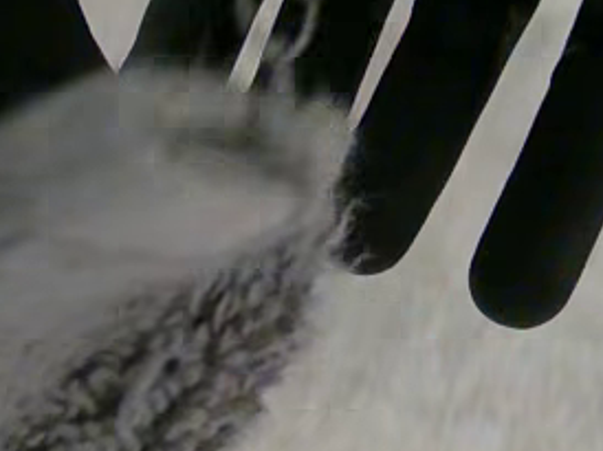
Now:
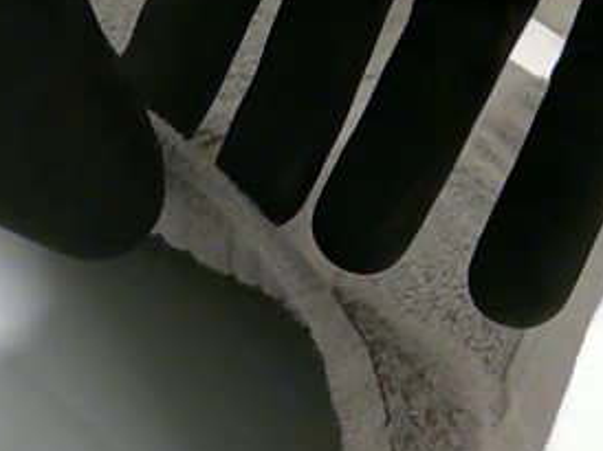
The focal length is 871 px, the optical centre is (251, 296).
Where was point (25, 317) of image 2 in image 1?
out of view
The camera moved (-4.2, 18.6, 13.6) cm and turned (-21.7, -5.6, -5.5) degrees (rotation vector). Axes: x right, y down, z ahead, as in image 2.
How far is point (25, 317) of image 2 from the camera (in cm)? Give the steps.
Same point in image 1: out of view, so can't triangulate
Depth ≈ 16.7 cm
